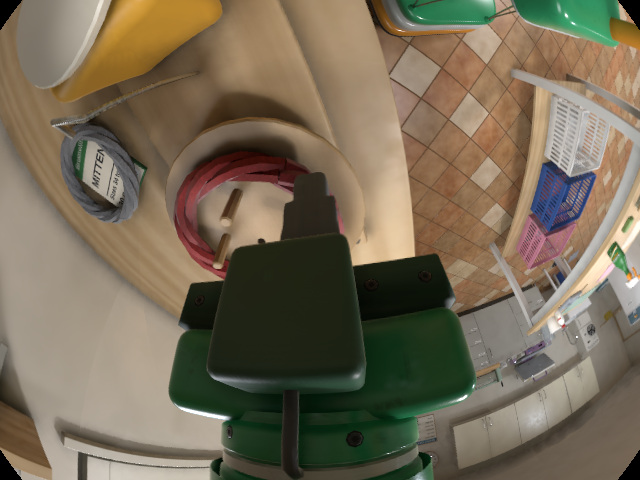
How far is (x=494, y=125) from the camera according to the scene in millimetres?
969

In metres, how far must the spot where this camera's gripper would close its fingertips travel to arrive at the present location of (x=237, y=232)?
0.104

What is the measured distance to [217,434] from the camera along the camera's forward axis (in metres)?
0.463

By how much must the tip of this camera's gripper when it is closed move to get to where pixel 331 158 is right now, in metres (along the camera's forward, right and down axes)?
(0.013, 0.013, -0.028)

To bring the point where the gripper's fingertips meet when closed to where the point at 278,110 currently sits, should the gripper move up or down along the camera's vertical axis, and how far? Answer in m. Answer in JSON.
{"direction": "up", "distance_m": 0.082}

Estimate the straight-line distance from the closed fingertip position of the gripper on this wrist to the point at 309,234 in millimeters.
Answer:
59

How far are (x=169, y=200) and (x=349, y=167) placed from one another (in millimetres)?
168

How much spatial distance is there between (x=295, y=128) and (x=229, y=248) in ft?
0.480

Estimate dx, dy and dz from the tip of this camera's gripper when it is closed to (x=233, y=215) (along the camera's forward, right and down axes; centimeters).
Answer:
(0.8, -6.0, 1.5)

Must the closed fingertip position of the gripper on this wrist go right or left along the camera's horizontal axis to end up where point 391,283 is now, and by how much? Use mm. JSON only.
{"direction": "right", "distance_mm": 27}

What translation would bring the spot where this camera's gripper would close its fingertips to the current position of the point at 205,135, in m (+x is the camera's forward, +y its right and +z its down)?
(-0.008, -0.082, -0.045)

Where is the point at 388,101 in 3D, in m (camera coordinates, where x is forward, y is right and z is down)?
(0.191, 0.067, -0.135)

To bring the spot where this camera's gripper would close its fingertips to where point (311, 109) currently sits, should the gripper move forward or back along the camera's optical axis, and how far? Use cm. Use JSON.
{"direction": "forward", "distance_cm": 2.9}

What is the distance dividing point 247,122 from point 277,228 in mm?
104

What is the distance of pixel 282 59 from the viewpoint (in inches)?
5.85

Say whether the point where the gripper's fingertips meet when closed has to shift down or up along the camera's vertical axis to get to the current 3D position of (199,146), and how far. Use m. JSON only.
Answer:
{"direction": "up", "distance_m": 0.039}

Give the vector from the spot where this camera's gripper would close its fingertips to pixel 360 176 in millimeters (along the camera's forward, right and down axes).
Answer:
(99, 51, -39)

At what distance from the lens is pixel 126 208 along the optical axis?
0.229m

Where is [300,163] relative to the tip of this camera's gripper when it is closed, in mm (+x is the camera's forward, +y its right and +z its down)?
(16, -10, -25)

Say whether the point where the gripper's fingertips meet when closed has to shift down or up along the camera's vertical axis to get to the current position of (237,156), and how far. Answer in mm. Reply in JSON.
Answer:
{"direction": "up", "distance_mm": 25}
